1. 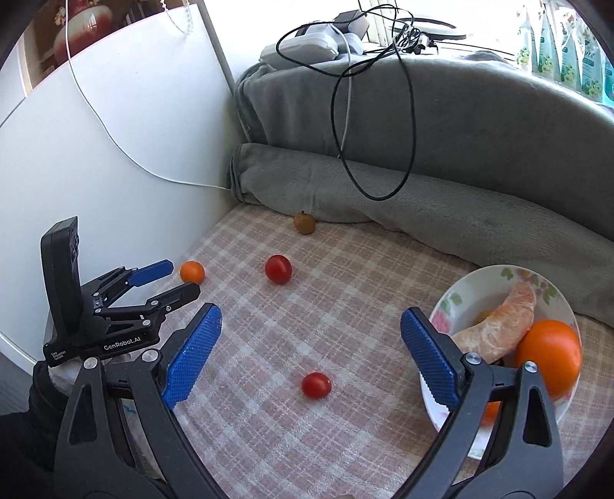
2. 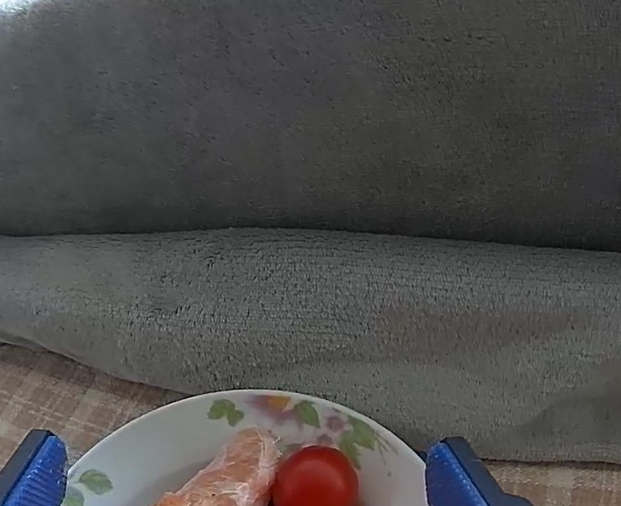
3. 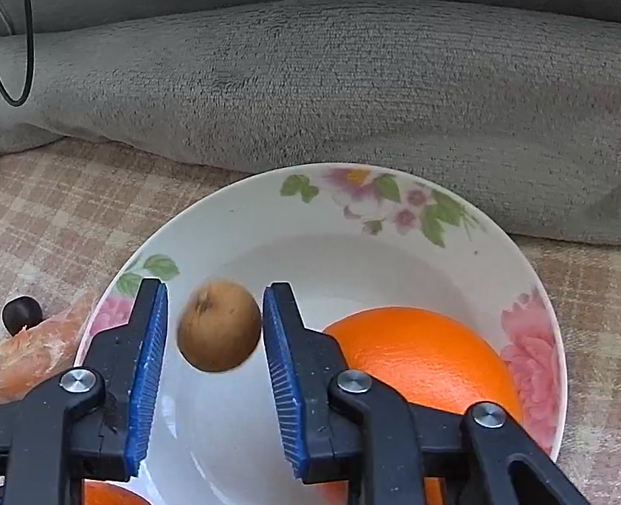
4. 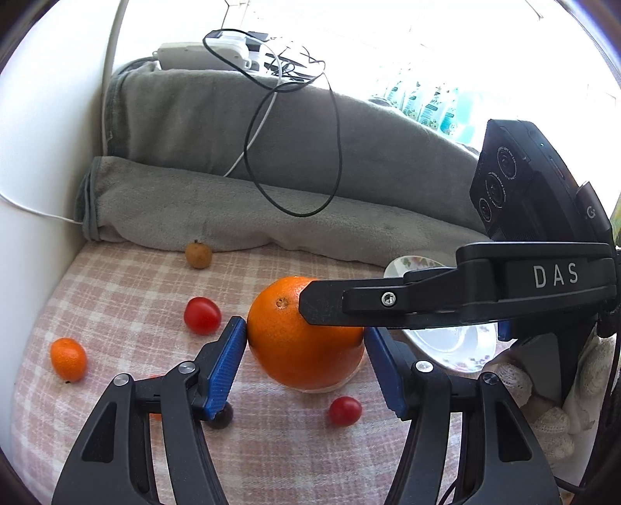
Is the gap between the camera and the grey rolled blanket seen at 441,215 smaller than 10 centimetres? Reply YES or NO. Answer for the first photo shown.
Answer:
NO
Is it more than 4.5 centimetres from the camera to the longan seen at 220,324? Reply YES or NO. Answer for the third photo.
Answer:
YES
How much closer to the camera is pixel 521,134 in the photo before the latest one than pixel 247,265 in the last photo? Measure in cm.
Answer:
10.2 centimetres
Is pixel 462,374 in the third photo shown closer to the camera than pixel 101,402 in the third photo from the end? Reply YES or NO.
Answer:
YES
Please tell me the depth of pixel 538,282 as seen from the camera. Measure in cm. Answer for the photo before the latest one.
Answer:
about 14.4 centimetres
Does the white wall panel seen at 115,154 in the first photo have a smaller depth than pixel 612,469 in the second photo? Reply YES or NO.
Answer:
NO
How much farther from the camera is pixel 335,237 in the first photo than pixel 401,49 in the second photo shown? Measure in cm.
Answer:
13.9 centimetres
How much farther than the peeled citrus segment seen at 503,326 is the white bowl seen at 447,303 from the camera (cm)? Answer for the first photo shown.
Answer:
about 4.7 centimetres
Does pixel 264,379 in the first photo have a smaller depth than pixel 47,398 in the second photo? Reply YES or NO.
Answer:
YES
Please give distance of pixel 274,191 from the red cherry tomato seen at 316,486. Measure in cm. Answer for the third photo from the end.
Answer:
about 12.0 centimetres
